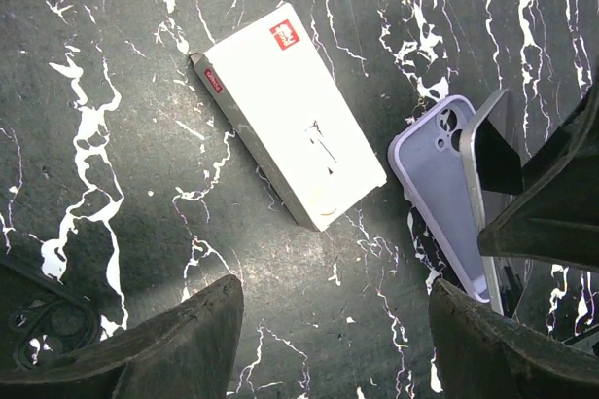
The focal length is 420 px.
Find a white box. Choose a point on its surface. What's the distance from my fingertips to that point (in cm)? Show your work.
Where the fingertips would meet: pixel (333, 288), depth ≈ 14.9 cm
White box: pixel (291, 117), depth ≈ 22.3 cm
Ahead = object depth - fingertip depth = 22.3 - 14.9 = 7.4 cm
Right of the fingertips ≈ -2.4 cm
Down from the fingertips ≈ -8.2 cm
Distance = sqrt(ahead^2 + right^2 + down^2) = sqrt(7.4^2 + (-2.4)^2 + (-8.2)^2) = 11.3 cm
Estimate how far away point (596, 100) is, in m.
0.164
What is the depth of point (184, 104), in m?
0.230
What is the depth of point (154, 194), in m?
0.230
